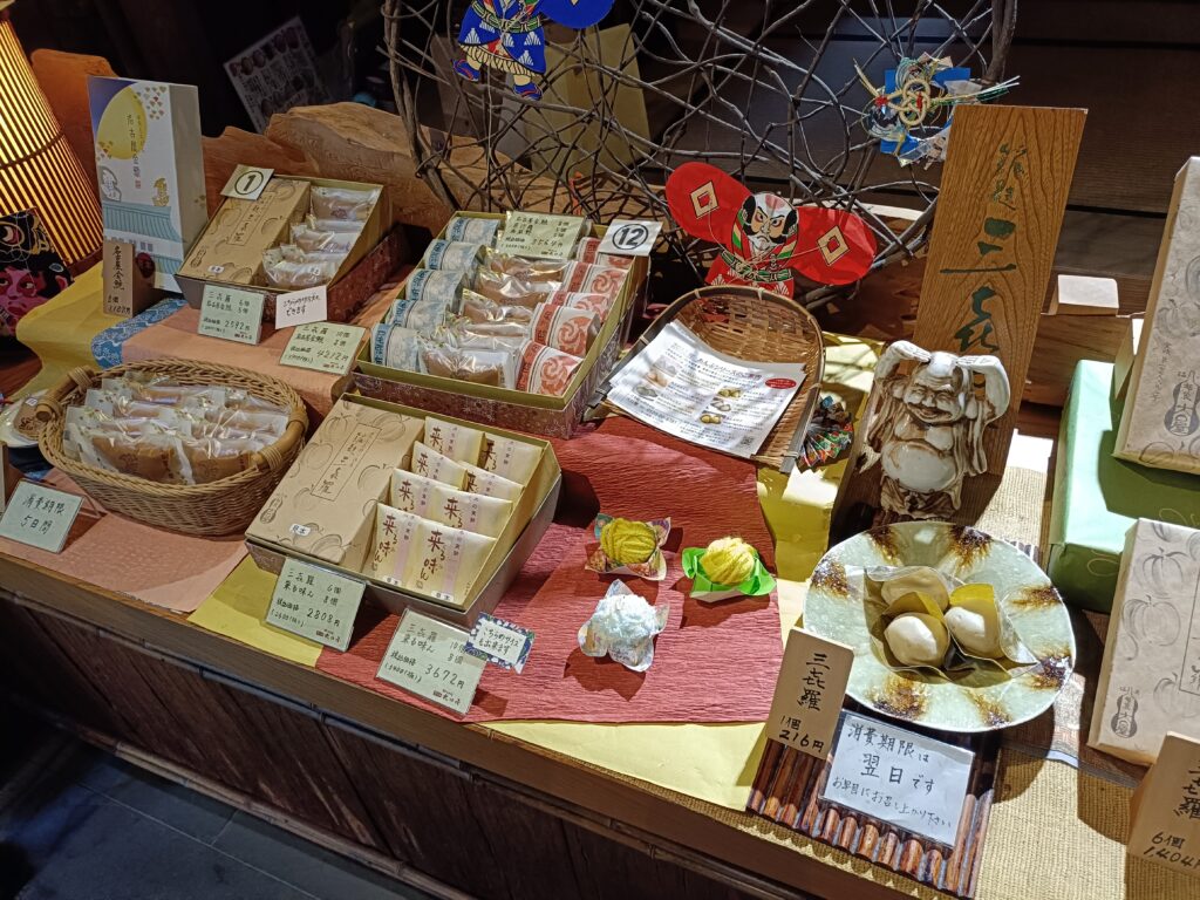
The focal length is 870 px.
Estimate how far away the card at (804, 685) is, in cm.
71.1
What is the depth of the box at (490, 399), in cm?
96.5
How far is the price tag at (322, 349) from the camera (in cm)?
104.7
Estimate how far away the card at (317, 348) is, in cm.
104.7
